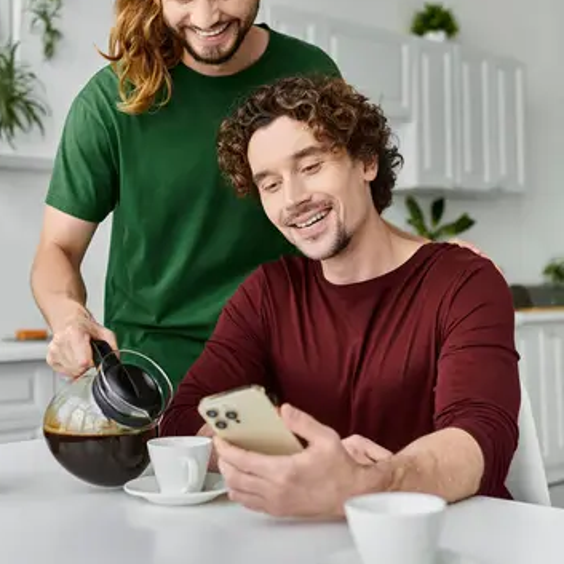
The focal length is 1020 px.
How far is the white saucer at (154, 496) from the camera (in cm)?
116.7
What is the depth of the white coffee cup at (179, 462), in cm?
116.2
